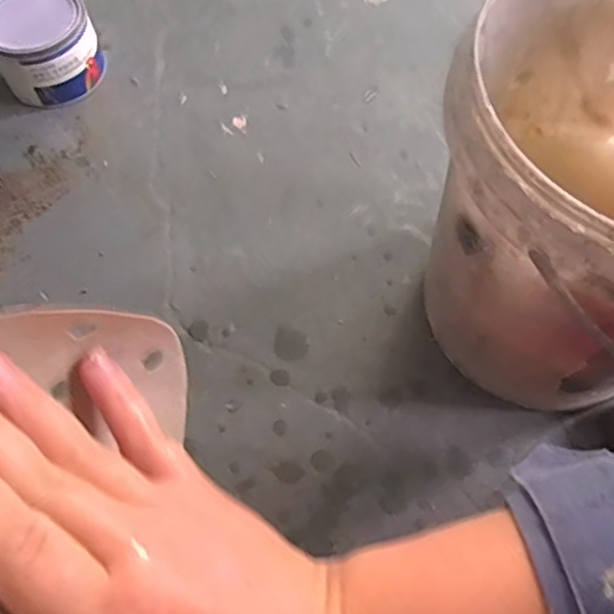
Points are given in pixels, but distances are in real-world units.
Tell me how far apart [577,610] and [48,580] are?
155 mm

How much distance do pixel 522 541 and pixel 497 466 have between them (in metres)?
0.465

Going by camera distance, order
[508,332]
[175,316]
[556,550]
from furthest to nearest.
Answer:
1. [175,316]
2. [508,332]
3. [556,550]

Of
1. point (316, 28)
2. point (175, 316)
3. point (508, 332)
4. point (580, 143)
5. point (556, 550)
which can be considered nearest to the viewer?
point (556, 550)

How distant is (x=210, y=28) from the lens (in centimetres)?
92.7

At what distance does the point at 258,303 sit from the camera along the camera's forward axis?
747mm

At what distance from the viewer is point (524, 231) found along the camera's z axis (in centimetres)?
40.9

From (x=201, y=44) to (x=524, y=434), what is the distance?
2.190 ft

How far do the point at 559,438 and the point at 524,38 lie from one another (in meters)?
0.390

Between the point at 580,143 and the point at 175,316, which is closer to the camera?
the point at 580,143

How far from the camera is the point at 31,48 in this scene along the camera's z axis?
0.805 meters

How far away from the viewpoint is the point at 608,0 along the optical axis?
0.544 meters

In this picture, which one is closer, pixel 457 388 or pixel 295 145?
pixel 457 388

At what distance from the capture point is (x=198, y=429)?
2.249ft

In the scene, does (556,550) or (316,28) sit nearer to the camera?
(556,550)

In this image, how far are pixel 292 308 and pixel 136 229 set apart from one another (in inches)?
8.75

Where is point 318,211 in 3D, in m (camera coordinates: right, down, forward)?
(0.014, -0.116, 0.792)

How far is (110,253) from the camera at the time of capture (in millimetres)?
783

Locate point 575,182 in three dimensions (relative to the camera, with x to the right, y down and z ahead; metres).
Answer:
(0.291, -0.135, 0.704)

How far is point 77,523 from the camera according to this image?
19.6 centimetres

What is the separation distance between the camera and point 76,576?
0.185 metres

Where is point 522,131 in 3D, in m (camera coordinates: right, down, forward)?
(0.223, -0.182, 0.673)

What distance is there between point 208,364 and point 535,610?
1.794ft
